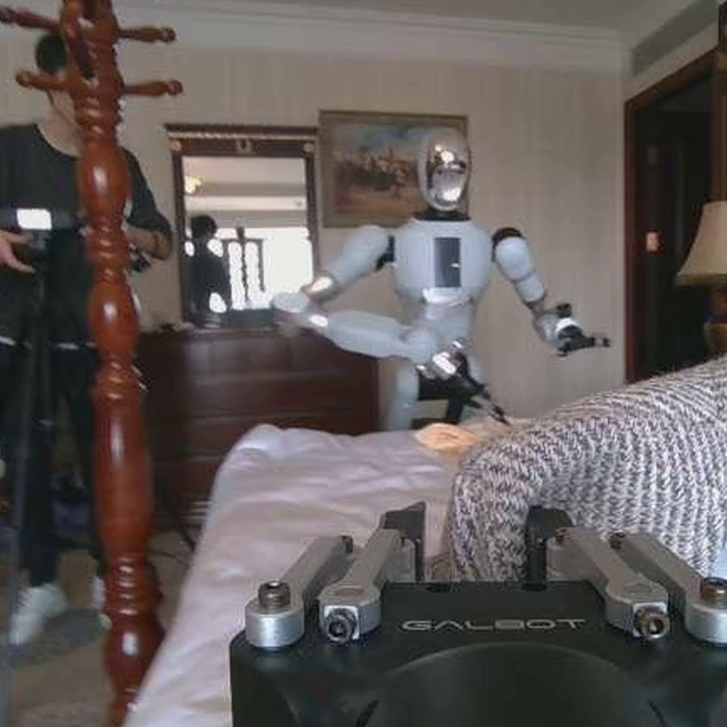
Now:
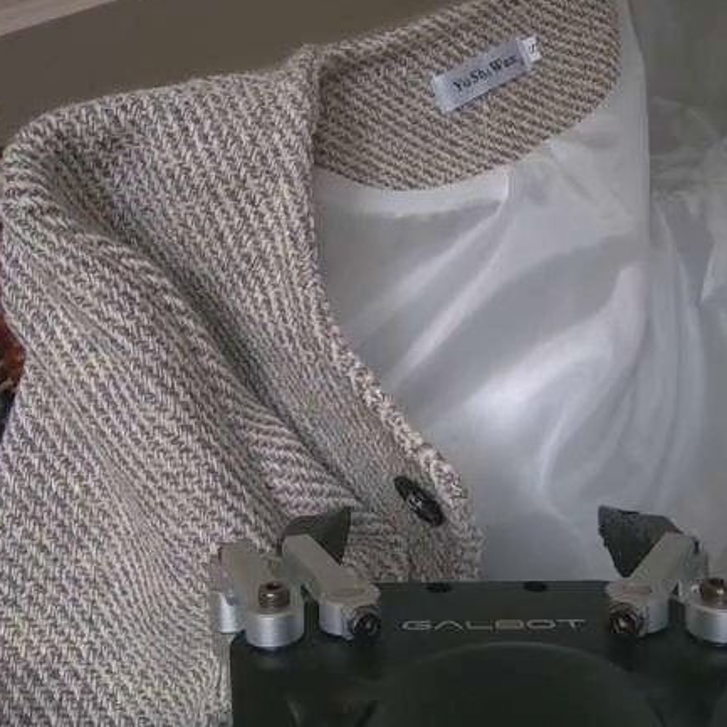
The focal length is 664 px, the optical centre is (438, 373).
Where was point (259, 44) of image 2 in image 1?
out of view
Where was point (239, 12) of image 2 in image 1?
out of view
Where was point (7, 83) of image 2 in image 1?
out of view
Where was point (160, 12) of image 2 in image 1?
out of view
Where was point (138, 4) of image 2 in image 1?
out of view
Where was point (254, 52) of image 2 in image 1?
out of view
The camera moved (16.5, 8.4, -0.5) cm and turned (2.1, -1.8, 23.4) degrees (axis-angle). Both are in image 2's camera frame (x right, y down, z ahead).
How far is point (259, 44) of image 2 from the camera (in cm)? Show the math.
In image 1: out of view, so can't triangulate
Depth by eye ≈ 334.3 cm
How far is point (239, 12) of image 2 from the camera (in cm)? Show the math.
In image 1: out of view, so can't triangulate
Depth by eye ≈ 300.2 cm
